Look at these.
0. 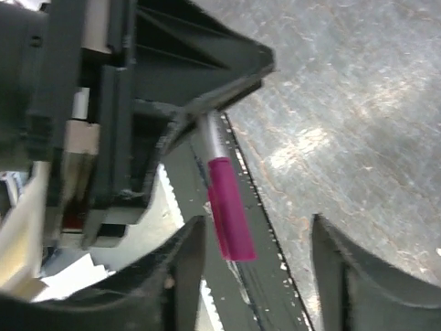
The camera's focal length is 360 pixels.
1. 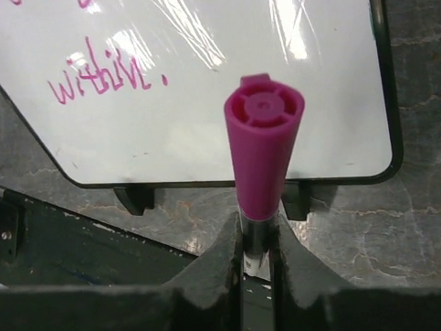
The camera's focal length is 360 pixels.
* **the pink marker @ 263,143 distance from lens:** 61mm
